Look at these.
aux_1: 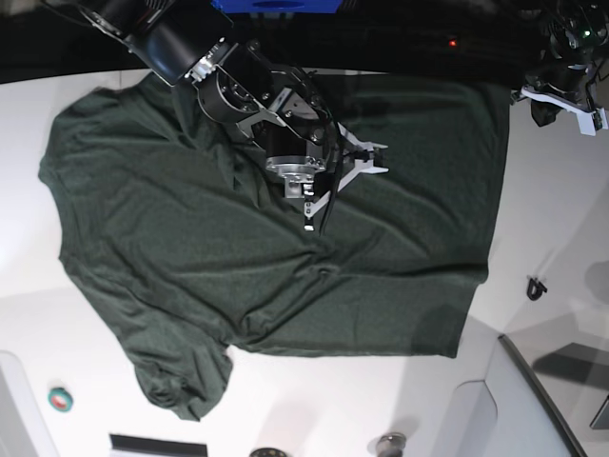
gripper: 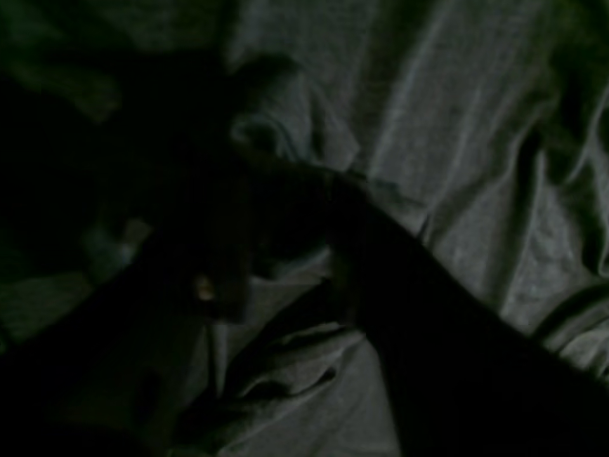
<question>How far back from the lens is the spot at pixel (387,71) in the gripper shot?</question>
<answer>13.6 cm</answer>
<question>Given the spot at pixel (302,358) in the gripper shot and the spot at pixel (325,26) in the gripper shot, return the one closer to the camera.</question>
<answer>the spot at pixel (325,26) in the gripper shot</answer>
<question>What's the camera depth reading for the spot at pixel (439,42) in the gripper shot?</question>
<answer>13.9 cm</answer>
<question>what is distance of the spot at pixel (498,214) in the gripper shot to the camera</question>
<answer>17.2 cm</answer>
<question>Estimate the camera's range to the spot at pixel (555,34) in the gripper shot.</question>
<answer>15.4 cm</answer>
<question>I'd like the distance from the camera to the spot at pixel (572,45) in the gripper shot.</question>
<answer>15.4 cm</answer>
